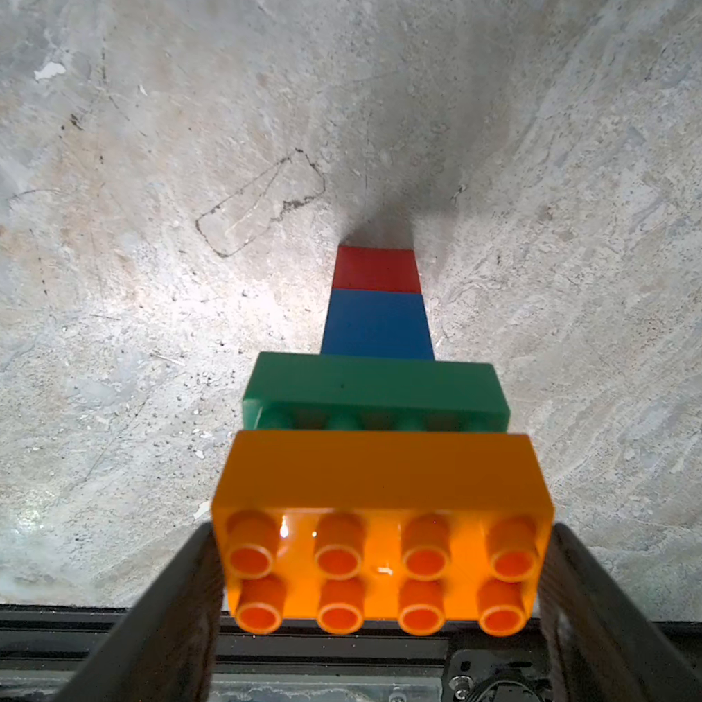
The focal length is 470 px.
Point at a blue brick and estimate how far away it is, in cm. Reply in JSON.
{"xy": [376, 323], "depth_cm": 14.8}
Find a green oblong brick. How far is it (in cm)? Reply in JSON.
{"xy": [321, 390], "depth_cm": 11.2}
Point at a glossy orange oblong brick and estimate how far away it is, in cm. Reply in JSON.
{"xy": [432, 497], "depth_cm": 8.7}
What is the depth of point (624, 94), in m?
0.174
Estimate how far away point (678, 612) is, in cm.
30.2
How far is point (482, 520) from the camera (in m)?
0.085
